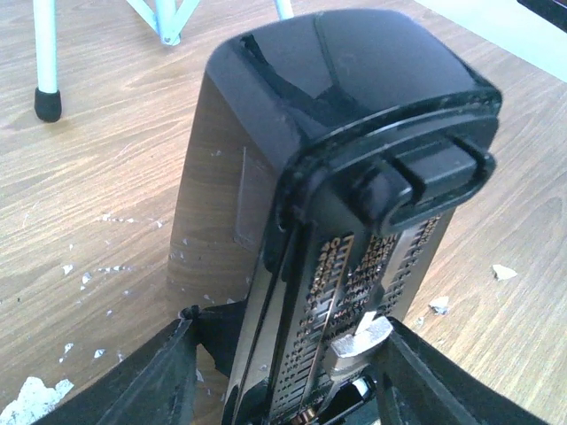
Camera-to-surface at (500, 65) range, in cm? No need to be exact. 45 centimetres
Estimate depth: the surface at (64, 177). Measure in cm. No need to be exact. 27 centimetres
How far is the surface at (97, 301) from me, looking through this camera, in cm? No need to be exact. 22 centimetres
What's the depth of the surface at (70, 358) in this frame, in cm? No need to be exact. 20 centimetres
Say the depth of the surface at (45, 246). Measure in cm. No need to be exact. 24 centimetres
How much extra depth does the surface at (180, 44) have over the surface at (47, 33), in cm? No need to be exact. 13 centimetres
